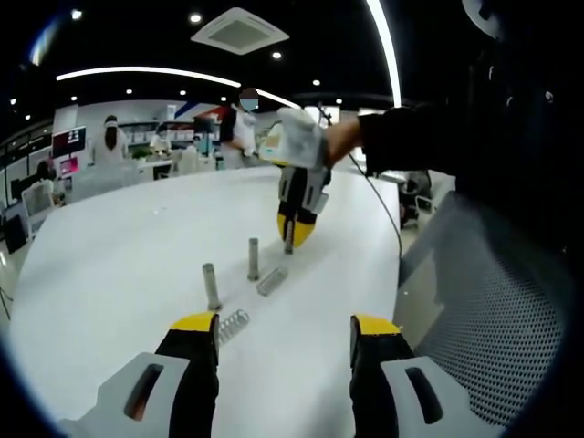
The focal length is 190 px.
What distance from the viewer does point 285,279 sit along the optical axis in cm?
25.9

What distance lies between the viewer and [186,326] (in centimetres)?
8.2

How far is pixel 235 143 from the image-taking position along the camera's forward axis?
4.919 ft

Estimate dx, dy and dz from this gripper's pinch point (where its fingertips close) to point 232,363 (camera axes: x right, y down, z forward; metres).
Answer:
(-0.054, 0.062, 0.017)

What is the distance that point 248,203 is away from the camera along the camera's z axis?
0.59 m

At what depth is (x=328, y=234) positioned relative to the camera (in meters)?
0.41

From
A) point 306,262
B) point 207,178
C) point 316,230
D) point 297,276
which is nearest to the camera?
point 297,276

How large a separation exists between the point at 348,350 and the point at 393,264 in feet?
0.70

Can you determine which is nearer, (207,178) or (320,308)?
(320,308)

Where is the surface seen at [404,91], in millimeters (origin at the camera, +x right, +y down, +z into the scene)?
(2384, -2794, 2776)

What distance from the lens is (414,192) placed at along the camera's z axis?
265.8 cm

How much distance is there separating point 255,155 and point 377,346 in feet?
5.57

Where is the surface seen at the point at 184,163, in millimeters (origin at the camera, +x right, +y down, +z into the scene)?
(-1505, -880, 2362)

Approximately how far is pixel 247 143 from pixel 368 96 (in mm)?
3616

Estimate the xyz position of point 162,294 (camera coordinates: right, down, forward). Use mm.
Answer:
(-161, 87, 194)

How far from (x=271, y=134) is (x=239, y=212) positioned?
12.34 inches

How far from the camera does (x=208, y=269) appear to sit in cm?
16.9

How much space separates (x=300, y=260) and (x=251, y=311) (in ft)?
0.44

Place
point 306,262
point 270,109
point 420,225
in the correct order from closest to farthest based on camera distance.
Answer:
point 306,262 < point 420,225 < point 270,109

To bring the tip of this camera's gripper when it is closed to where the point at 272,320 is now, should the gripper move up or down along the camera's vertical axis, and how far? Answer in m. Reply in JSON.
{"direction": "down", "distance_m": 0.043}

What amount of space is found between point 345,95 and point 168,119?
13.739 ft

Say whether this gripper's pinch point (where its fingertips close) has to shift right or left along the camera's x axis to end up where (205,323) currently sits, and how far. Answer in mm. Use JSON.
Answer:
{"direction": "left", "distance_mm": 50}

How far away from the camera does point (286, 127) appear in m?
0.20

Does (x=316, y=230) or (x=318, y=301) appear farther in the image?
(x=316, y=230)

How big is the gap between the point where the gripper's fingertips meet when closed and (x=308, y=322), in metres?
0.09

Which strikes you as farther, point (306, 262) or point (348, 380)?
point (306, 262)

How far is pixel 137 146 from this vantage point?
2990 mm
